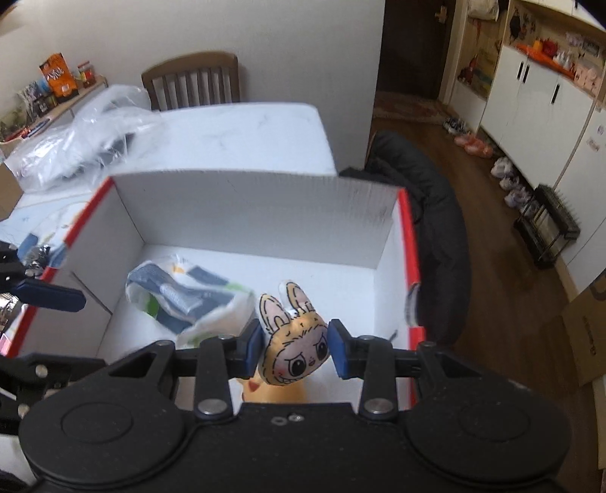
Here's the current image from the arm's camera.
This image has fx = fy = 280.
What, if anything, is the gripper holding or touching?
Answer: A flat cartoon figure with long ears
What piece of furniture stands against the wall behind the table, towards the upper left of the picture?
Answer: A wooden chair
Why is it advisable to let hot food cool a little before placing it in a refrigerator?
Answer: Hot food can warm the refrigerator's interior and the other food stored inside it.
Need depth of the white box seen at (x=242, y=204) from the camera. (in cm)
Answer: 24.9 cm
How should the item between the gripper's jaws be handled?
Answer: Gently, without bending its ears
